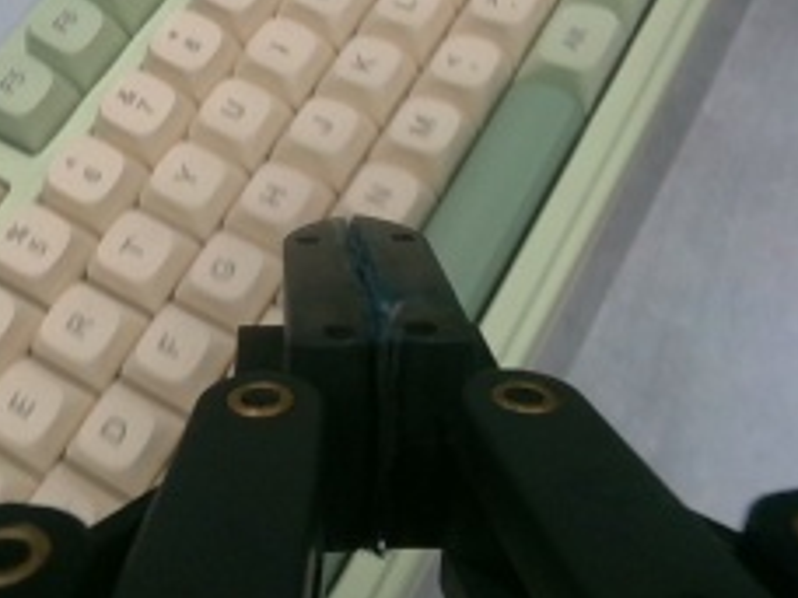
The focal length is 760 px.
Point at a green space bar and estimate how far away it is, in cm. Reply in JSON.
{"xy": [516, 155], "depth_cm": 15.4}
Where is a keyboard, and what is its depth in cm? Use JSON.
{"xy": [267, 71], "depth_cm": 16.7}
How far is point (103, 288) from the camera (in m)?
0.154
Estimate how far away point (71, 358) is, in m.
0.146
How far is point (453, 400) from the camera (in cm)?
8.6
